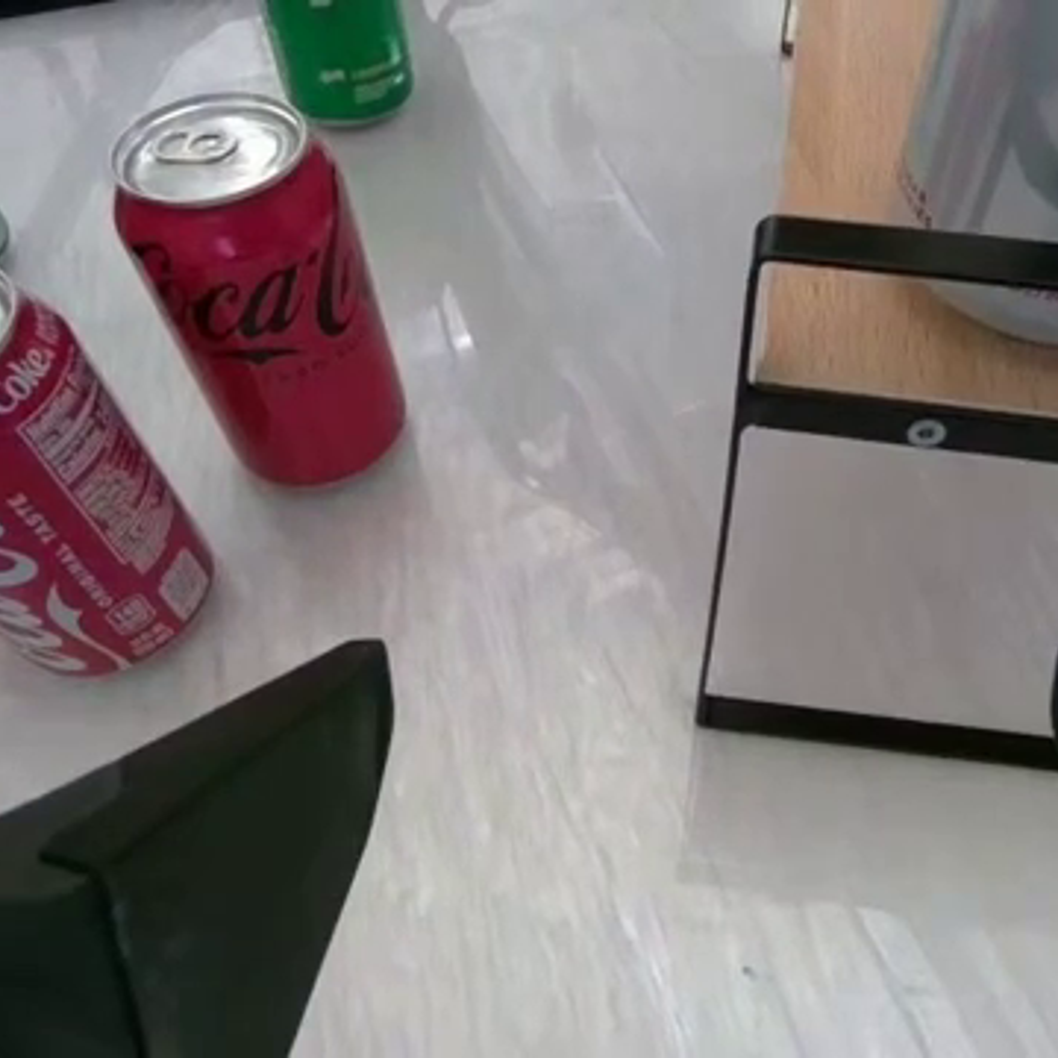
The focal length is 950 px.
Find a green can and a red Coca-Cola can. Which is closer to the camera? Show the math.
Green can: at (318, 63), depth ~ 44.9 cm
Red Coca-Cola can: at (233, 221), depth ~ 25.6 cm
Comparison: 25.6 < 44.9
Closer to the camera: red Coca-Cola can
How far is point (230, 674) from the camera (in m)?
0.30
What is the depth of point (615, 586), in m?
0.32
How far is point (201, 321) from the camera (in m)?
0.28
